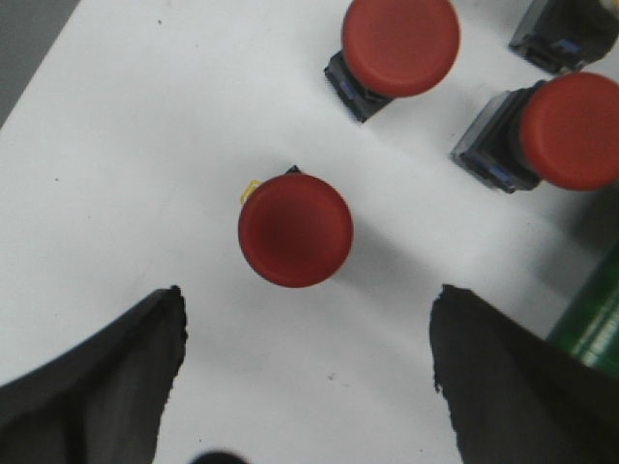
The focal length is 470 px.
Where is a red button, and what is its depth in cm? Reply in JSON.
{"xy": [400, 43], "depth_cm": 15.1}
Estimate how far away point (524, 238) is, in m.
0.230
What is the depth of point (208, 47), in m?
0.225
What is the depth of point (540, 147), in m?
0.154
